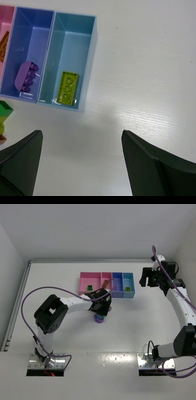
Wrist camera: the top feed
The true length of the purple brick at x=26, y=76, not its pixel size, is 6.4 centimeters.
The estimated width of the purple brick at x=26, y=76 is 3.7 centimeters.
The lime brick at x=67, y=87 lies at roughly 35.2 centimeters from the camera.
